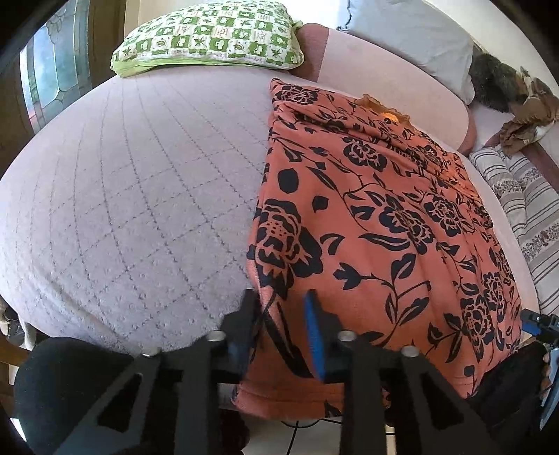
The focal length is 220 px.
(1) From where the camera is, is point (342, 370) the more distant one compared to point (237, 160)?
1. No 2. Yes
Solution: 1.
(2) What's the camera's distance to point (314, 408)?
1. 5 cm 2. 2 cm 3. 9 cm
Solution: 3.
(3) Which has more distance from the camera: point (97, 250) or point (268, 86)?
1. point (268, 86) 2. point (97, 250)
Solution: 1.
(4) Judging by depth only, is point (326, 313) nearer to the viewer than point (172, 169)?
1. Yes 2. No
Solution: 1.
(5) If I drew a straight line from point (237, 160) to point (97, 250), how long would it be?
1. 7 cm 2. 15 cm
Solution: 2.
